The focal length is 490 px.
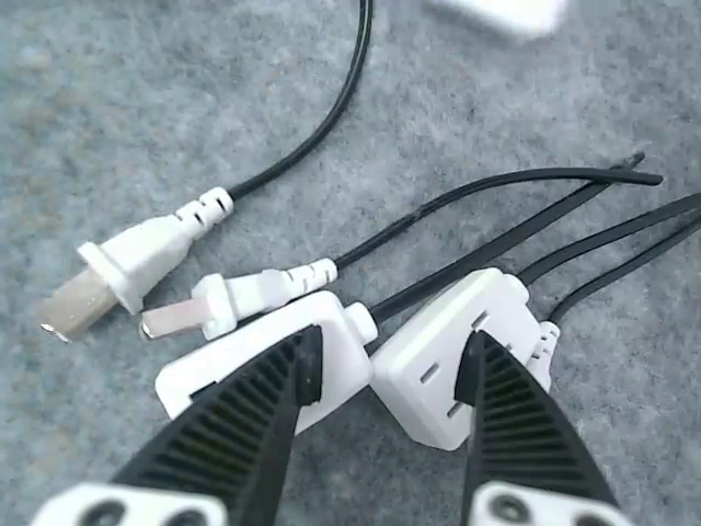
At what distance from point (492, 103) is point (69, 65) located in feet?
0.434

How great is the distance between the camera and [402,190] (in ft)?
0.525

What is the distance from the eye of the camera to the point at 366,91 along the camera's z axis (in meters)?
0.161

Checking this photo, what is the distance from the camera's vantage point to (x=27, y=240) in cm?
12.7

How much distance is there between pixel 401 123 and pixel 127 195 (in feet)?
0.284

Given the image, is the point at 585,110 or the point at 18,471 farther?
the point at 585,110

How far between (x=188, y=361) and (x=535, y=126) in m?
0.141

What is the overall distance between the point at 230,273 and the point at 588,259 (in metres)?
0.124

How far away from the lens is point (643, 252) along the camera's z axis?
18.4cm

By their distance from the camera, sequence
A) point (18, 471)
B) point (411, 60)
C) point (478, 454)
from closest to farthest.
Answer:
point (478, 454) < point (18, 471) < point (411, 60)

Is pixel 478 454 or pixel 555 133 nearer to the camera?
pixel 478 454

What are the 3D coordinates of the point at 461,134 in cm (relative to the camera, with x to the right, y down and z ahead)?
(3.4, -4.4, 17.0)

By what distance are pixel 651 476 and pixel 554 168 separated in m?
0.112

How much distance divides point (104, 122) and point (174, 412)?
81 mm

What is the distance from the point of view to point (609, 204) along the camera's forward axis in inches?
7.24

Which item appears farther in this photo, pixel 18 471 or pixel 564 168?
pixel 564 168

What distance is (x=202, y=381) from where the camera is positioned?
11.6cm

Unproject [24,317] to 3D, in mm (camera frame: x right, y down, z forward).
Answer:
(-84, 13, 124)

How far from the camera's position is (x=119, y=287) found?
0.112 m

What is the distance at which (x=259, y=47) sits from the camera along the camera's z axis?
0.152 m

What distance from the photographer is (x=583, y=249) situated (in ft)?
0.576

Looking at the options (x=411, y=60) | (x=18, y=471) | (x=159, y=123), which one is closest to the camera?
(x=18, y=471)

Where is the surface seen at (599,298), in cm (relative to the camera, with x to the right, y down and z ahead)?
(8.5, 1.2, 17.6)
